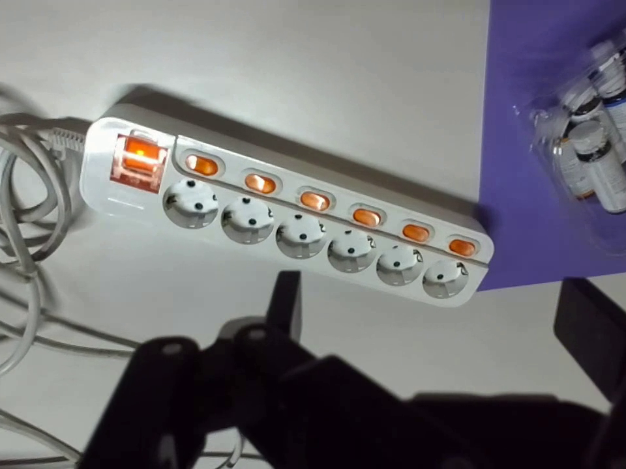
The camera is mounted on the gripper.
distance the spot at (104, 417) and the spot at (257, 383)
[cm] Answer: approx. 3.1 centimeters
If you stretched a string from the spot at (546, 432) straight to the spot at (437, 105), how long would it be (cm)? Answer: approx. 31.0 centimeters
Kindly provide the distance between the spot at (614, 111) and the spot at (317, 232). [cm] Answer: approx. 24.0 centimeters
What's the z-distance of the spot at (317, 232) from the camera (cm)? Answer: approx. 38.1 centimeters
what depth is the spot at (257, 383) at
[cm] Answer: approx. 10.8 centimeters
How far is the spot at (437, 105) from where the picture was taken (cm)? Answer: approx. 35.9 centimeters
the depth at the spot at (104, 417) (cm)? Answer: approx. 8.9 centimeters
